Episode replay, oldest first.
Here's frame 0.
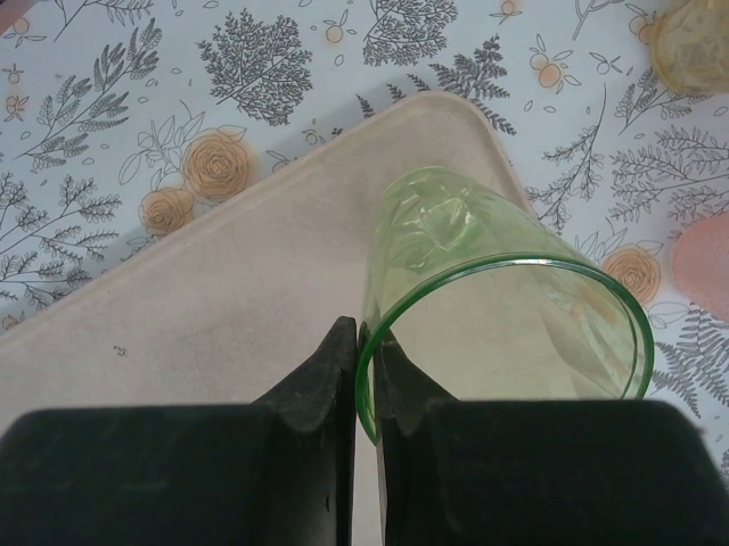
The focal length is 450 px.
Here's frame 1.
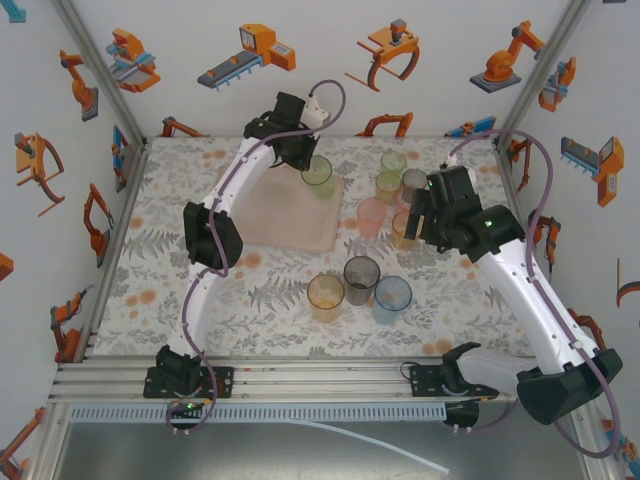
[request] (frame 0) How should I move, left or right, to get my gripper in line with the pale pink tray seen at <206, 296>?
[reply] Left
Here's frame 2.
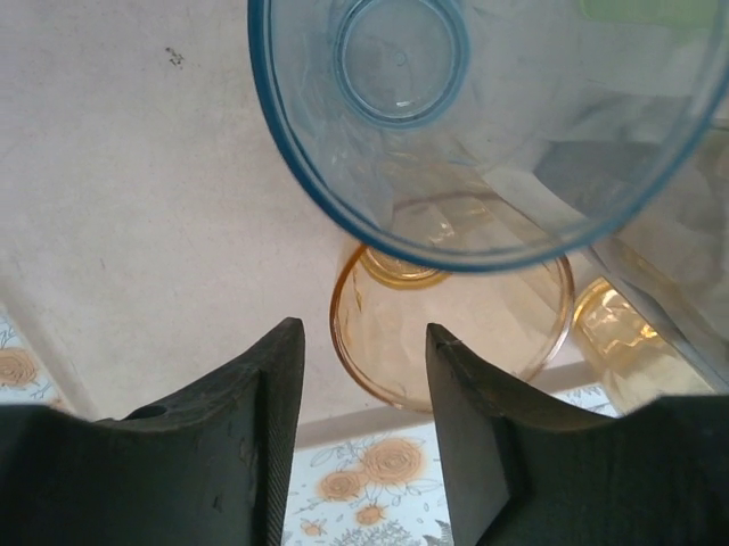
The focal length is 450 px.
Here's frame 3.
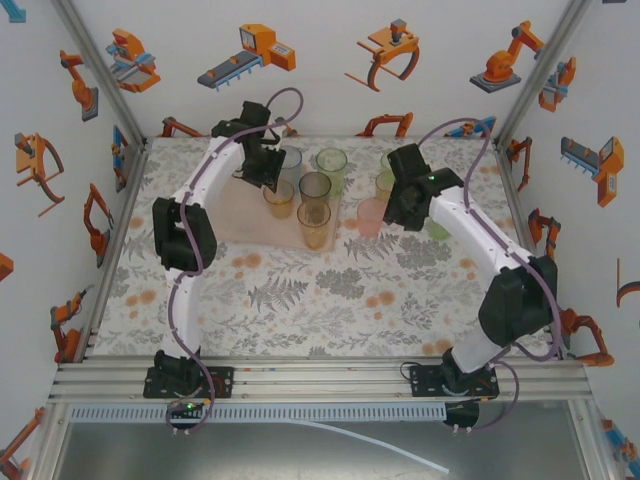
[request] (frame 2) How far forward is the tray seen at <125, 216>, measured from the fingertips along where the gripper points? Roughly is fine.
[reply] 81 mm
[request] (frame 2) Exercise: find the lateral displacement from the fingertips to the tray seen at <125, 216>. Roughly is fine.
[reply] 119 mm left
